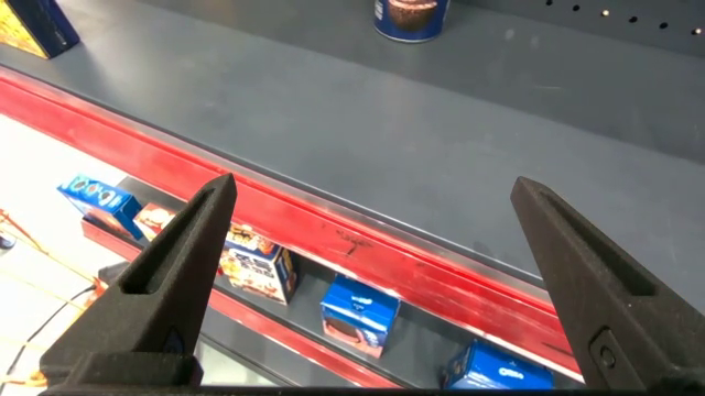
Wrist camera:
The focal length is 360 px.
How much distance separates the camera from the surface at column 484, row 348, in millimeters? 413
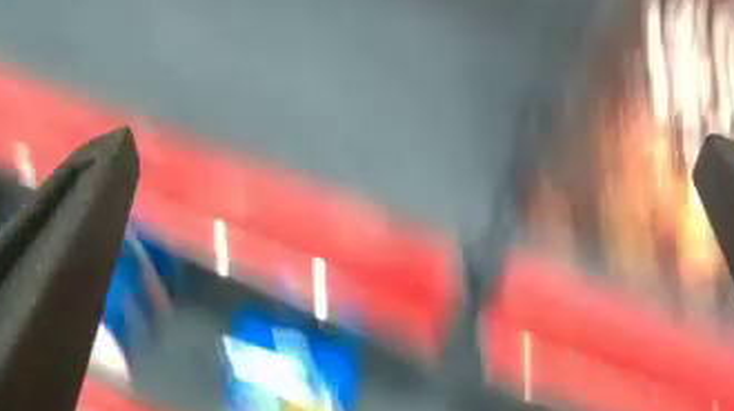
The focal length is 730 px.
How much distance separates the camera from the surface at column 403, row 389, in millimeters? 658
